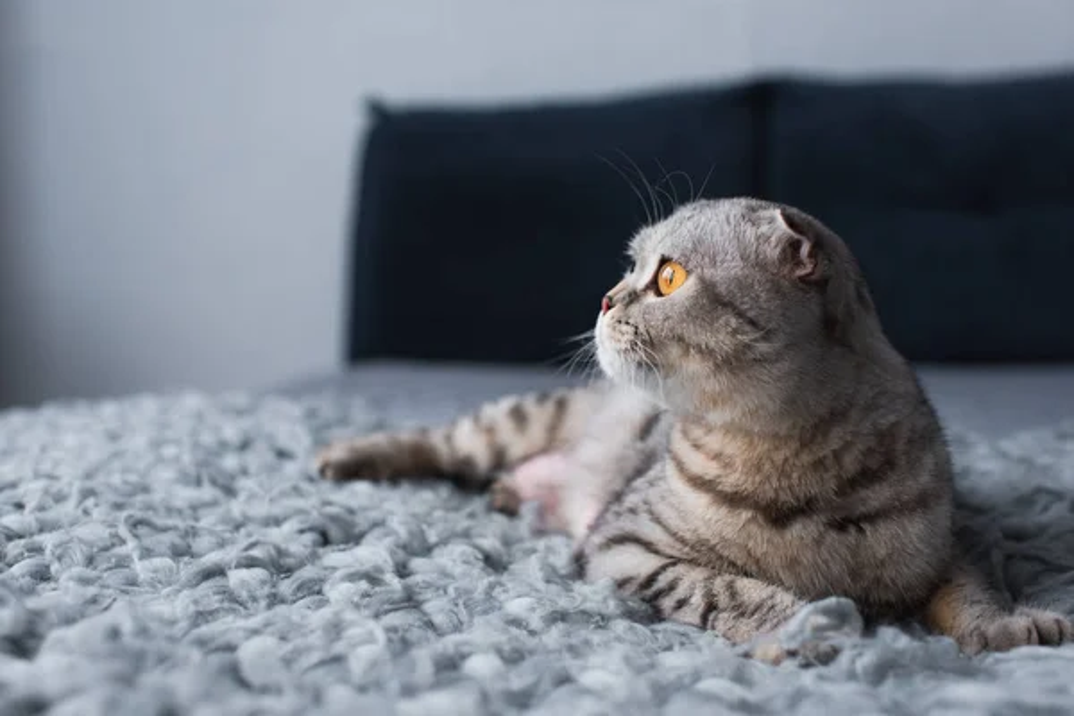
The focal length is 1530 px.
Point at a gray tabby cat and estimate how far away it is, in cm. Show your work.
Location: (733, 441)
Opposite edges: (330, 446), (1065, 623)
Apparent span = √((1065 − 330)² + (623 − 446)²) = 756 px
Physical span ≈ 35.0 cm
Distance = focal length × physical span ÷ apparent span = 1530 × 35.0 ÷ 756 = 70.8 cm
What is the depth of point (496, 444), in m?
0.963
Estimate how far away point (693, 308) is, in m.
0.707
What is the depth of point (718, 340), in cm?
69.6
